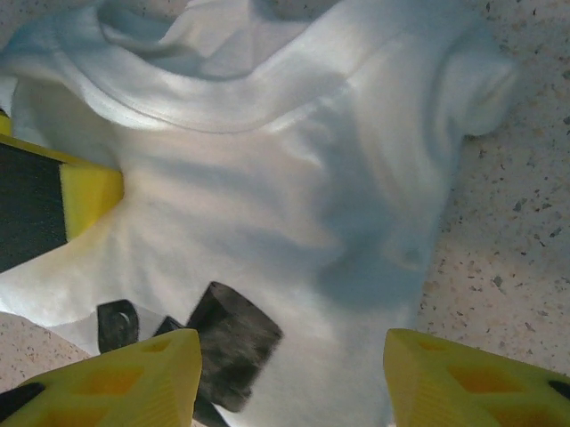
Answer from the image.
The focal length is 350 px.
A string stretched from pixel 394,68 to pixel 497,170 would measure 6 centimeters.
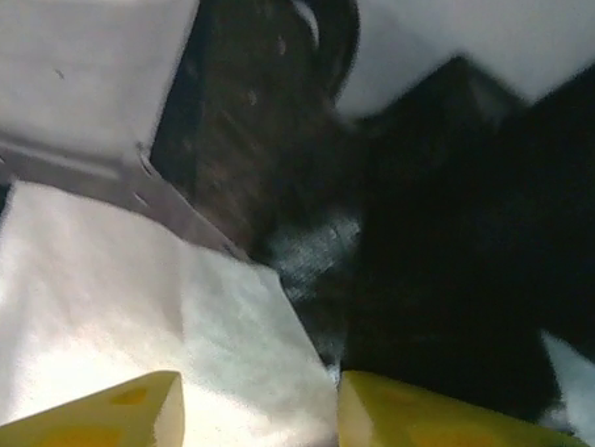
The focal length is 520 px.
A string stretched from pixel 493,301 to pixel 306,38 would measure 5 centimeters.
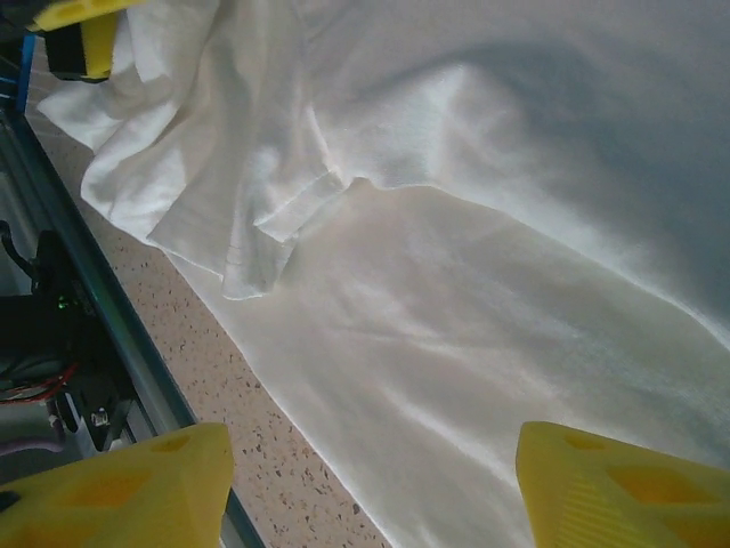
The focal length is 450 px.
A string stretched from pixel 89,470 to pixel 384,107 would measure 12 centimeters.
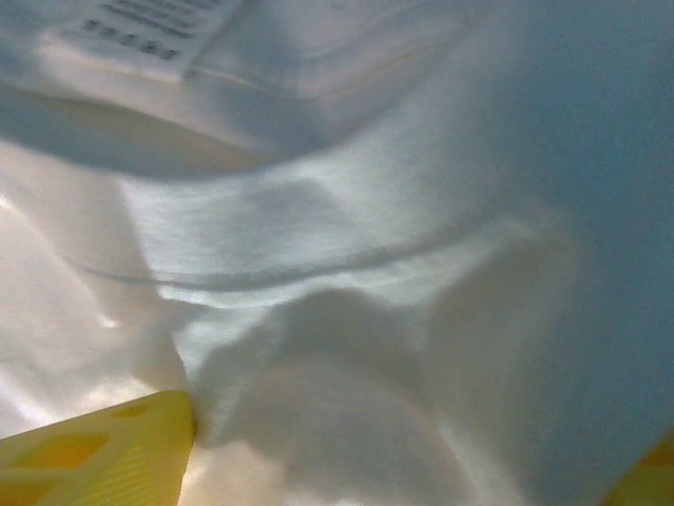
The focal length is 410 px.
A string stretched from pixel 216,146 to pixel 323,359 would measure 6 centimeters.
